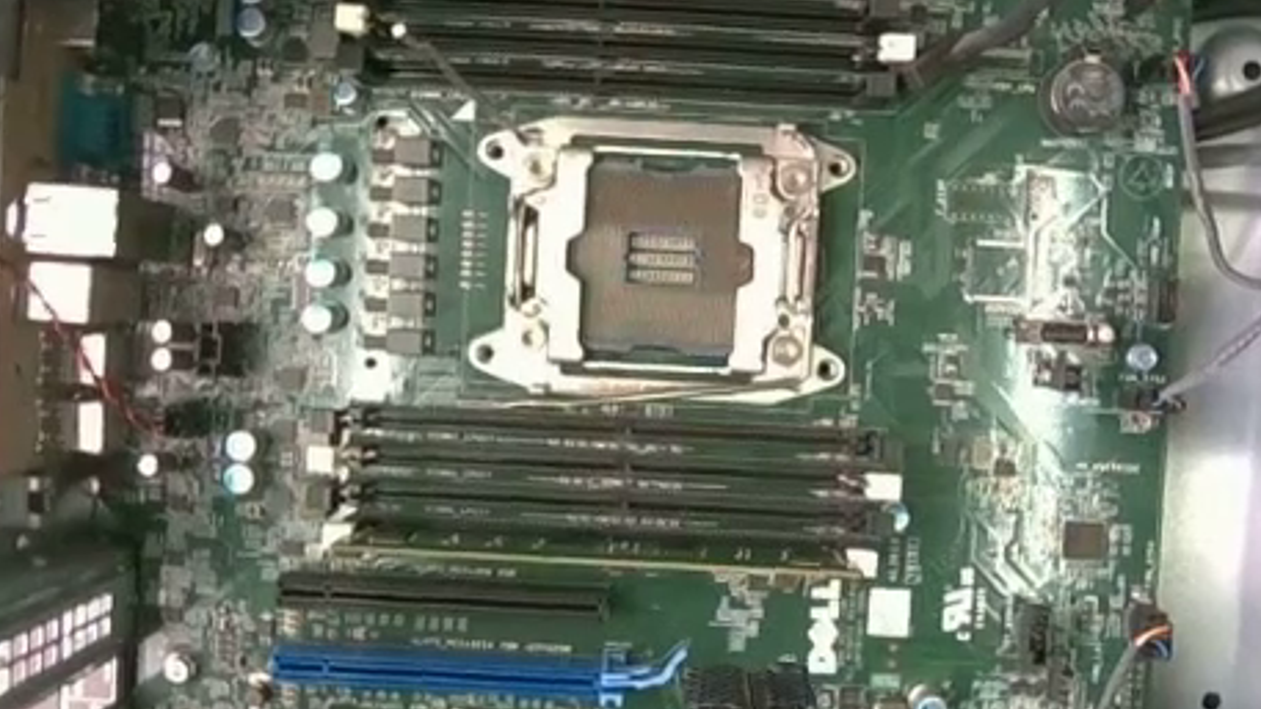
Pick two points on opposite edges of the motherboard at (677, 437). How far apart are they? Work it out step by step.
Actual span ≈ 27.3 cm
Opposite edges: (153, 420), (1160, 453)
Span in pixels = √((1160 - 153)² + (453 - 420)²) = 1008 px
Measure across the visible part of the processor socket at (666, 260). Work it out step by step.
Actual span ≈ 8.4 cm
Opposite edges: (508, 253), (816, 268)
Span in pixels = √((816 - 508)² + (268 - 253)²) = 308 px
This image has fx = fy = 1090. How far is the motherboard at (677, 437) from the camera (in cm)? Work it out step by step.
Depth = focal length · actual span / span in pixels = 1090 · 27.3 / 1008 = 29.5 cm
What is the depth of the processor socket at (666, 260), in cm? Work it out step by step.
Depth = focal length · actual span / span in pixels = 1090 · 8.4 / 308 = 29.7 cm
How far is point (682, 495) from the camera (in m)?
0.299
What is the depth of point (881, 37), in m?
0.286
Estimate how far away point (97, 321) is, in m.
0.279
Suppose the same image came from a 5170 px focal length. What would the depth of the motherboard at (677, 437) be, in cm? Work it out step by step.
Depth = focal length · actual span / span in pixels = 5170 · 27.3 / 1008 = 140.0 cm
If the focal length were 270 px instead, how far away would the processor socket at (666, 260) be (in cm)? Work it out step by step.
Depth = focal length · actual span / span in pixels = 270 · 8.4 / 308 = 7.4 cm
